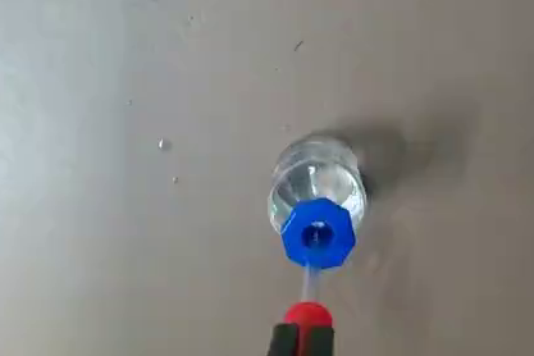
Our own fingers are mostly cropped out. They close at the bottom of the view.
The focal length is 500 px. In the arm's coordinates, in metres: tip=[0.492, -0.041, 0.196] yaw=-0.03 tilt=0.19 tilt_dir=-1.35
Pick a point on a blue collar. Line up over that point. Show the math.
Blue collar: at (315, 233)
Going straight down, the gripper lands at: (307, 236)
Offset right in the picture ~ 0.004 m
Offset up in the picture ~ -0.001 m
Picture right, in the arm's axes = (cos(yaw), sin(yaw)) = (cos(-0.03), sin(-0.03)) = (1.000, -0.030)
Picture up, in the arm's axes = (-sin(yaw), cos(yaw)) = (0.030, 1.000)
Move = offset right * picture right + offset up * picture up = 0.004 * (1.000, -0.030) + (-0.001) * (0.030, 1.000) = (0.004, -0.001) m
New position = tip + move = (0.492, -0.041) + (0.004, -0.001) = (0.496, -0.042) m
Distance to move = sqrt(0.004**2 + (-0.001)**2) = 0.004 m
Lined up before moving (within 0.02 m)? 0.004 < 0.02, so yes
